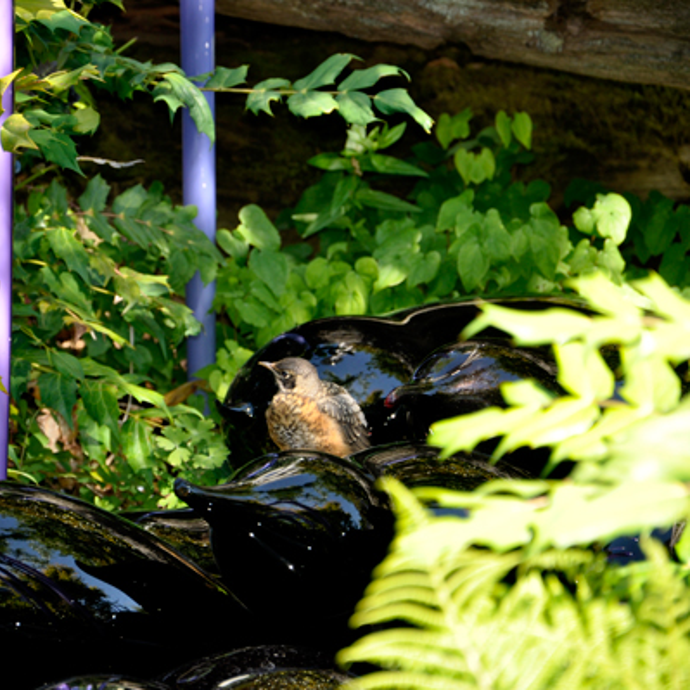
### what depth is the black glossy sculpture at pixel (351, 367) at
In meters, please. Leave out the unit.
1.87

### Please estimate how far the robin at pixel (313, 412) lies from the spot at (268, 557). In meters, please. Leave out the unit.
0.51

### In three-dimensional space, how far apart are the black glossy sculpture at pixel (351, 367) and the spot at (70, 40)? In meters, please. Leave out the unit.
0.56

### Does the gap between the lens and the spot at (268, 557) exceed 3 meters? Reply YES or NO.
NO

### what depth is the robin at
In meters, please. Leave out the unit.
1.82

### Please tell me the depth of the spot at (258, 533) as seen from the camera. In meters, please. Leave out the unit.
1.32

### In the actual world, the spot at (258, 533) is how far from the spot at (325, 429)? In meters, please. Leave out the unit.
0.52

